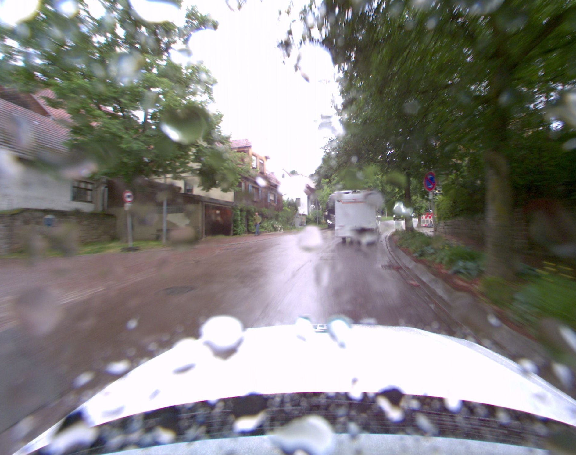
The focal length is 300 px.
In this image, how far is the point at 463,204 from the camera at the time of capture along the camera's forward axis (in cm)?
857

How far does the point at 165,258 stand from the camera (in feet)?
38.7

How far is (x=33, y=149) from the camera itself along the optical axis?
1804cm

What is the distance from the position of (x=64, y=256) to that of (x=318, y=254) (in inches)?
479

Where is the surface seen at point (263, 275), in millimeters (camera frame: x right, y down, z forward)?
(-575, 1177, 7681)

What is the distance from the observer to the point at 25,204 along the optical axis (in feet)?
56.3

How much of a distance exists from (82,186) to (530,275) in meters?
26.4

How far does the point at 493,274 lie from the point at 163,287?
6.51 meters

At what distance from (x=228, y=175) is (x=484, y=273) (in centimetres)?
1585

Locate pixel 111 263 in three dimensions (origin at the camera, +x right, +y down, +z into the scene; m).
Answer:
(-6.14, 1.22, 11.35)

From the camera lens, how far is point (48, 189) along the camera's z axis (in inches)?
722

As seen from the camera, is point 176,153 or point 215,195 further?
point 215,195

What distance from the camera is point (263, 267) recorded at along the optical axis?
29.4ft

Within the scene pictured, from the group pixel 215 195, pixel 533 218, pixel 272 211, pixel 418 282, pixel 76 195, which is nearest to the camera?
pixel 418 282

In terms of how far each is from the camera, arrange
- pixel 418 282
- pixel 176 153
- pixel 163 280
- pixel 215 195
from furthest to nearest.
pixel 215 195, pixel 176 153, pixel 163 280, pixel 418 282

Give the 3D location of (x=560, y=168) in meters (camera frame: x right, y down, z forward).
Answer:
(6.85, -1.45, 6.63)

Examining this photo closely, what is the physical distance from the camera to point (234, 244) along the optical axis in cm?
1682

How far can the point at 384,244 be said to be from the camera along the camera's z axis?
14.3m

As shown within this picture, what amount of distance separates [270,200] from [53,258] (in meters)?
20.2

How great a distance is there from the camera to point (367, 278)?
48.8 ft

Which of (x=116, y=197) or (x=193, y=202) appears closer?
(x=193, y=202)

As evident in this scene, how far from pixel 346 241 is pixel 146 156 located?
1056 cm

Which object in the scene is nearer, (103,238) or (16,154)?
(16,154)
